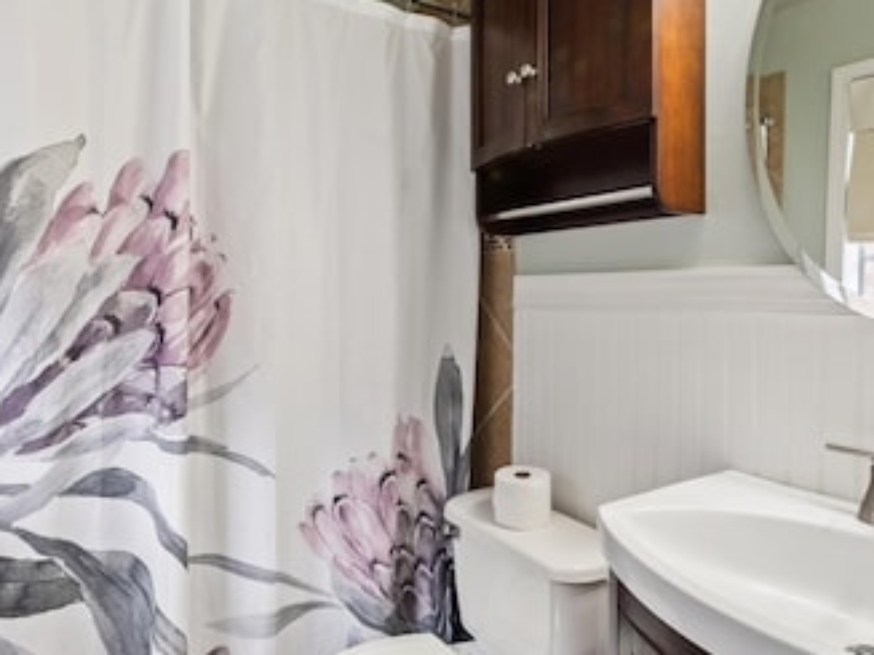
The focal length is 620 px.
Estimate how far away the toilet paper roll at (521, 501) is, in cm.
137.3
